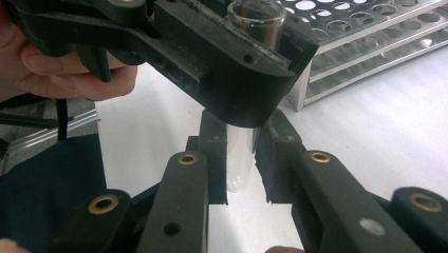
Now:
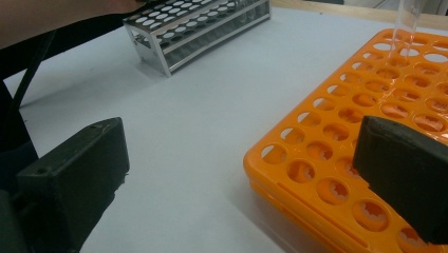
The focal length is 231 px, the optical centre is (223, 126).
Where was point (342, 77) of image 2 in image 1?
out of view
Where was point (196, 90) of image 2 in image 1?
[346, 157]
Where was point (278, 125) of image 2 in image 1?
out of view
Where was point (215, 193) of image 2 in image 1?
out of view
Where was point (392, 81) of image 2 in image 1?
out of view
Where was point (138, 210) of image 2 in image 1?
out of view
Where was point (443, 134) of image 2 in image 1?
out of view
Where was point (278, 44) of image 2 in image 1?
out of view
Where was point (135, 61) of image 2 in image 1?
hidden
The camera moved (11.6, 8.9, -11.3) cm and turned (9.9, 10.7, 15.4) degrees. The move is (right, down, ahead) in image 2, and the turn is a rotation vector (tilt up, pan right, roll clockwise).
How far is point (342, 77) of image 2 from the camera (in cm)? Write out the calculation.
Match in image 1: out of view, so can't triangulate
Depth ~ 21.7 cm
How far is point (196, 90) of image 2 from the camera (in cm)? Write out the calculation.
Match in image 1: (346, 157)
Lens distortion: small
With the camera's turn undone = (346, 157) rotated by (-9.9, -10.7, -15.4) degrees = (306, 167)
Parallax in x = 306 - 196 = 110 px
Pixels from centre = 306 - 223 = 83 px
Depth = (focal length * move right - pixels from centre * move ahead) / parallax = (231 * 11.6 - 83 * (-11.3)) / 110 = (2679.6 - (-937.9)) / 110 = 3617.5 / 110 = 32.9 cm
